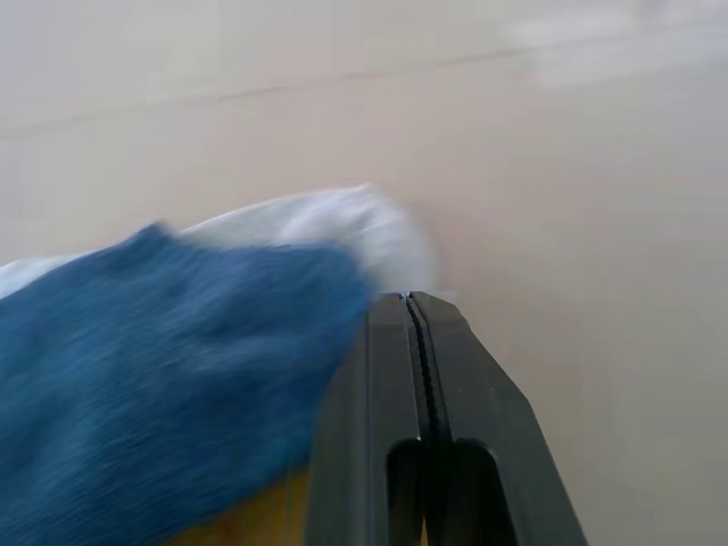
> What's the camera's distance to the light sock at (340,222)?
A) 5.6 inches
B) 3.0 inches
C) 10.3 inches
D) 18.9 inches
A) 5.6 inches
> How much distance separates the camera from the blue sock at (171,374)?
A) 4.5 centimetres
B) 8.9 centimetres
B) 8.9 centimetres
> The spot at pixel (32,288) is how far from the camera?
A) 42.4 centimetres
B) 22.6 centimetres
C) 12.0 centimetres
C) 12.0 centimetres
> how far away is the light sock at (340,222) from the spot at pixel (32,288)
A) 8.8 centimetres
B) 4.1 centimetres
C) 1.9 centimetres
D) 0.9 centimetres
A) 8.8 centimetres
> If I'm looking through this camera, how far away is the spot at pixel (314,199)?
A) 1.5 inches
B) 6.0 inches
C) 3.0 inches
B) 6.0 inches
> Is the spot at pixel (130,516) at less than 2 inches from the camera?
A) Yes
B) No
B) No
